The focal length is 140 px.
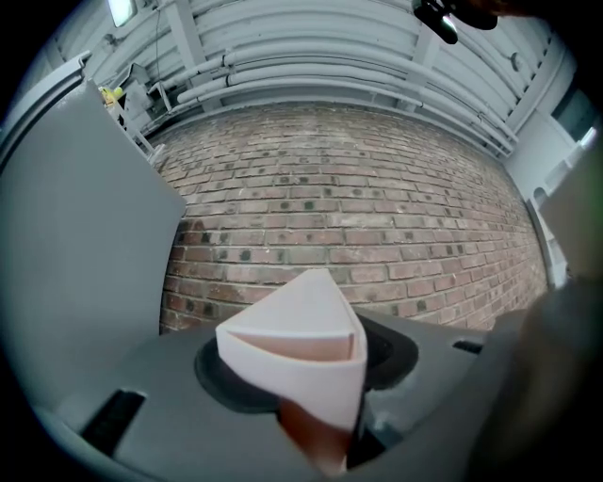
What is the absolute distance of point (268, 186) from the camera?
1.681ft

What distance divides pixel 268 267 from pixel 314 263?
0.132 meters

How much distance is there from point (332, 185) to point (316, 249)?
255 mm

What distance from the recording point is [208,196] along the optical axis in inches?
19.96

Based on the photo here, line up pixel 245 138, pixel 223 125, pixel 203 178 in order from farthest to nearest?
pixel 223 125 → pixel 245 138 → pixel 203 178

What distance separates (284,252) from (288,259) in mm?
25

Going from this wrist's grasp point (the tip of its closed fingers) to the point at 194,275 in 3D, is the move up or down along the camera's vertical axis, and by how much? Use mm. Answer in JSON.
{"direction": "down", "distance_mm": 66}

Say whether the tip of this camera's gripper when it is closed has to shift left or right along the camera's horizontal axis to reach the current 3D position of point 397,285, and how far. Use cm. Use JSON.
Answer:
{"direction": "right", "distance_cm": 27.5}

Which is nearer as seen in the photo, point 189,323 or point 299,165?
point 189,323

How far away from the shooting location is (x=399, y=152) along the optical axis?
601 millimetres

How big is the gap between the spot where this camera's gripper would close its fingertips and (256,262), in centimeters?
33.2

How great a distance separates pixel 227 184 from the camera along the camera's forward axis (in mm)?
523

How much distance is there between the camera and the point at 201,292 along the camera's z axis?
1.221 ft

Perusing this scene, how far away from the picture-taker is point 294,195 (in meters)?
0.494

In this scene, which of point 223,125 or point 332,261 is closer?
point 332,261

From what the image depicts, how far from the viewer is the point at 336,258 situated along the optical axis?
1.340 feet

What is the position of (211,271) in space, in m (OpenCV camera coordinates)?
(-0.289, 0.103, 0.397)

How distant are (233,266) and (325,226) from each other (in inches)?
12.35

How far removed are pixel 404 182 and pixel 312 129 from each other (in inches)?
21.48

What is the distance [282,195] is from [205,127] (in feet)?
3.160

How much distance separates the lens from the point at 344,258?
1.338 ft

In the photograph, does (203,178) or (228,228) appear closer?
(228,228)

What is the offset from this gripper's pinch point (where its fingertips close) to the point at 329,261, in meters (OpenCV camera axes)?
(0.068, 0.012, 0.298)

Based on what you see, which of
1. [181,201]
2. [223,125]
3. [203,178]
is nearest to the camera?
[181,201]

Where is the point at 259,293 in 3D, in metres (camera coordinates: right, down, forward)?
(-0.123, 0.153, 0.375)

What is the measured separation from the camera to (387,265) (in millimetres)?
396

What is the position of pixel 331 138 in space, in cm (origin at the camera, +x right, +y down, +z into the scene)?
(14.1, -50.7, 62.5)
